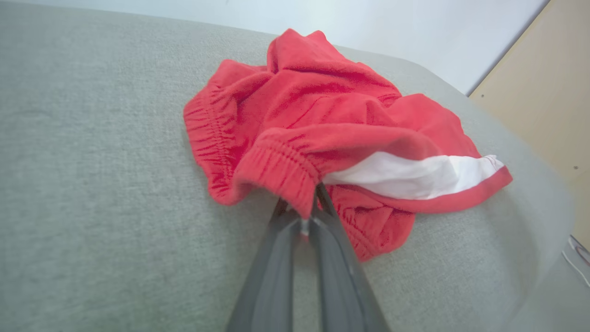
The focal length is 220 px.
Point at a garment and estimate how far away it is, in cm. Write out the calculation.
Position in the image: (292, 100)
Edges: (209, 80), (426, 212)
Size in the image = sqrt((426 - 209)**2 + (212 - 80)**2) = 254 px
Real size ~ 19.4 cm
Depth = focal length * real size / size in the image = 220 * 19.4 / 254 = 16.8 cm
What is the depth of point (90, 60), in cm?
16.9
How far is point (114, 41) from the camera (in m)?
0.199
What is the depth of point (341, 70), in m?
0.200
